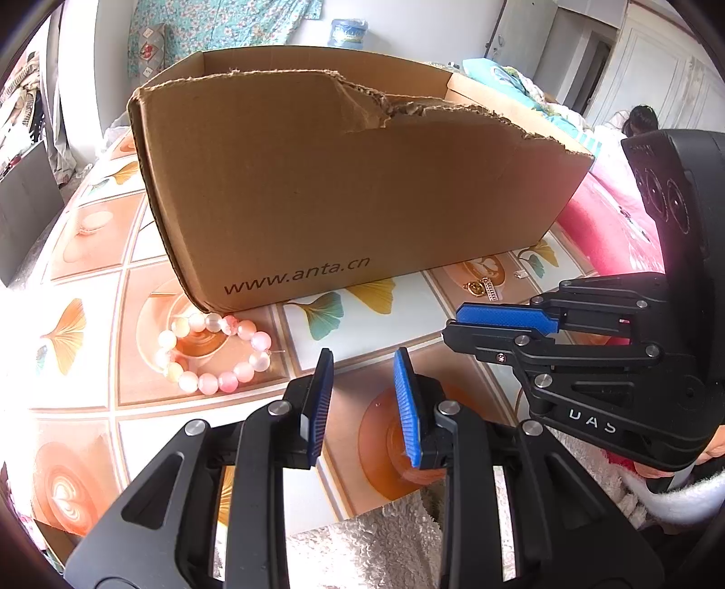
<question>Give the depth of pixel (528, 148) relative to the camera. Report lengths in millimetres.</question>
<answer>122 millimetres</answer>
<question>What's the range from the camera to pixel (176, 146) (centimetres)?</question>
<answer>6.1 centimetres</answer>
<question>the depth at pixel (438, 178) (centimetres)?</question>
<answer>11.9 centimetres</answer>
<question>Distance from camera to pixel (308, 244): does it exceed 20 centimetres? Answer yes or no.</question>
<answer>no</answer>
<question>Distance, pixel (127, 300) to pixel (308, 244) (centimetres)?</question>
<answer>12.2 centimetres</answer>
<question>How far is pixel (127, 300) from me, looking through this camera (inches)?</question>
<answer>4.8 inches</answer>
